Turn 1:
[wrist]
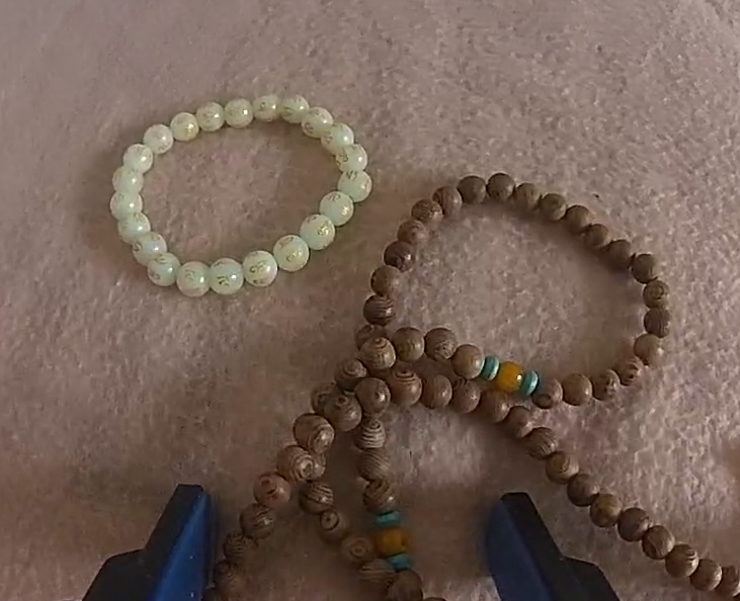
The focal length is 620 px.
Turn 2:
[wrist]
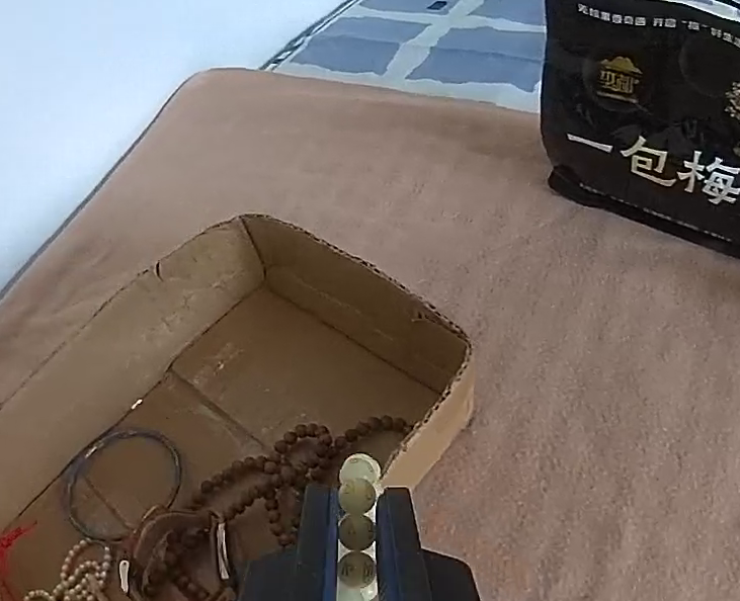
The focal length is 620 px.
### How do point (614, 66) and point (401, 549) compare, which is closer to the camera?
point (401, 549)

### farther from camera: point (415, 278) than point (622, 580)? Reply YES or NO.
YES

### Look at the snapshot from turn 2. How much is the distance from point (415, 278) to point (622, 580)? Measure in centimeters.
21.0 cm

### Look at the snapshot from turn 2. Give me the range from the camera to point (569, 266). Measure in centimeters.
36.6 cm

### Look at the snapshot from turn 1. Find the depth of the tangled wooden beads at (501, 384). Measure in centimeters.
12.3 cm

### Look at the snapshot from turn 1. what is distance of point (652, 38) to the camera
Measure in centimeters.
17.2 cm

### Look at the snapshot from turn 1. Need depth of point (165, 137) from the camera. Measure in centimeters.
15.1 cm

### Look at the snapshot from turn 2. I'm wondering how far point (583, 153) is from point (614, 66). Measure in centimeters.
6.2 cm

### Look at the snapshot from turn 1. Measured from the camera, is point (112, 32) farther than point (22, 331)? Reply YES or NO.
YES

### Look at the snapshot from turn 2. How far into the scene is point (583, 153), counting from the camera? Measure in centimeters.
36.7 cm

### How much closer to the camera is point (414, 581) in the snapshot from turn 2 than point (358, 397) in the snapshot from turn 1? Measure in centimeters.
3.1 cm

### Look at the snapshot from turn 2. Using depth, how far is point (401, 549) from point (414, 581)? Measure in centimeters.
1.0 cm

